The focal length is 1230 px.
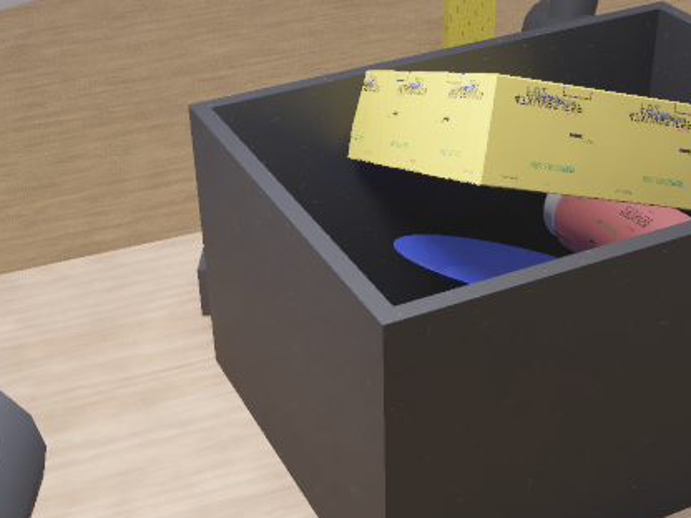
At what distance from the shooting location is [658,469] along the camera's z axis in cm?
78.2

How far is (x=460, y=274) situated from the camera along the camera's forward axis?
89.0 centimetres

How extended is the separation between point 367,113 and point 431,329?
282mm

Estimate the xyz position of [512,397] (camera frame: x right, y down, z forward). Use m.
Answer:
(0.093, 0.078, 0.691)

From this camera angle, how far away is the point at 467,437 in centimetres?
69.1

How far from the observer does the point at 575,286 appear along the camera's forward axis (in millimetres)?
670

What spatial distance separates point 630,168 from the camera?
752mm

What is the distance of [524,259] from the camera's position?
0.952 meters

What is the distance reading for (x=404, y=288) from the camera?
1005mm

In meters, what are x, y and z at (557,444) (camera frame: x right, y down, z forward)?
(0.125, 0.109, 0.727)

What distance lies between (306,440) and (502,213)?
306mm

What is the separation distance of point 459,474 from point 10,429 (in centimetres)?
25.3

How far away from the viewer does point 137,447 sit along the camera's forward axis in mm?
884

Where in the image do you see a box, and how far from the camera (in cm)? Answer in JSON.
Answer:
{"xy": [539, 136], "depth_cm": 72.6}
